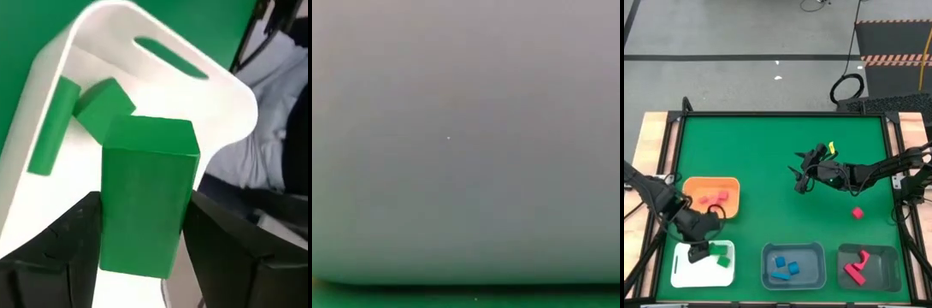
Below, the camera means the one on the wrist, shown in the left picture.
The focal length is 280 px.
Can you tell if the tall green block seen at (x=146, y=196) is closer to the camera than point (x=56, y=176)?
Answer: Yep
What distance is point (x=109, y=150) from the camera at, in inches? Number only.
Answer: 3.3
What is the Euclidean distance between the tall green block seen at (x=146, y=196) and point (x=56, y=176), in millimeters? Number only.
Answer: 136
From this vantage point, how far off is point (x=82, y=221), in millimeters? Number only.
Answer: 73
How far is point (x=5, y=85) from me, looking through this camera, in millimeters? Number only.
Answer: 170
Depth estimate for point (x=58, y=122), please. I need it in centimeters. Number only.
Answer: 17.2
